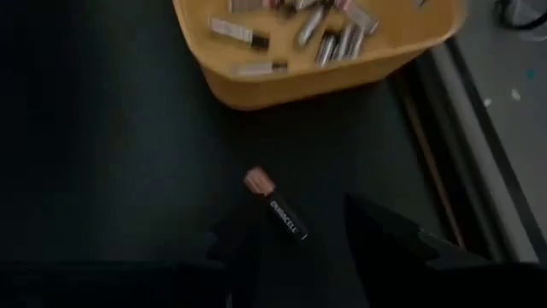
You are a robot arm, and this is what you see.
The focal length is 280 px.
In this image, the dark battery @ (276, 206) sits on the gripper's left.
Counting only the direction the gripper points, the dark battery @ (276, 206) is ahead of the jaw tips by 5.8 cm.
